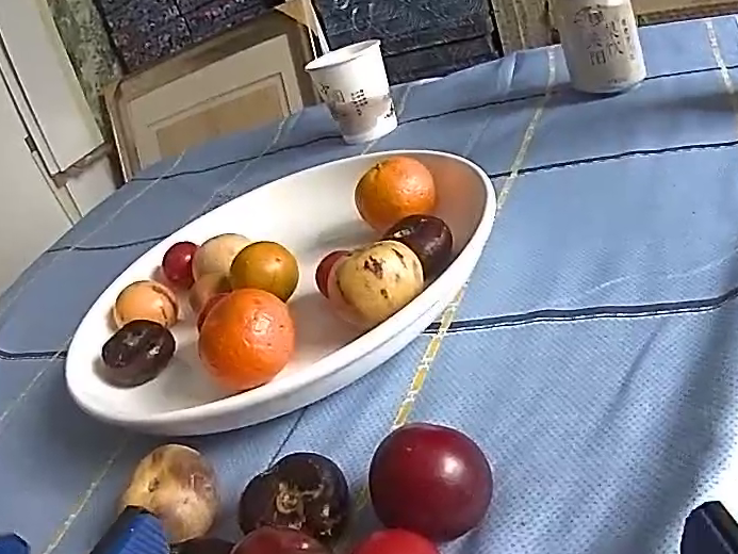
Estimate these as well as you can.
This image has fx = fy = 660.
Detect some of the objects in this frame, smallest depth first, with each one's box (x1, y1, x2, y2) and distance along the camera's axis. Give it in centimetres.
1. dark purple fruit: [239, 453, 350, 543], 21.8 cm
2. orange fruit: [198, 289, 295, 391], 27.6 cm
3. dark purple fruit: [100, 321, 176, 388], 32.4 cm
4. dark purple fruit: [383, 214, 454, 280], 32.6 cm
5. orange fruit: [229, 241, 299, 302], 34.0 cm
6. orange fruit: [355, 156, 437, 232], 36.1 cm
7. white oval plate: [65, 150, 495, 436], 44.2 cm
8. white paper cup: [306, 39, 397, 145], 54.9 cm

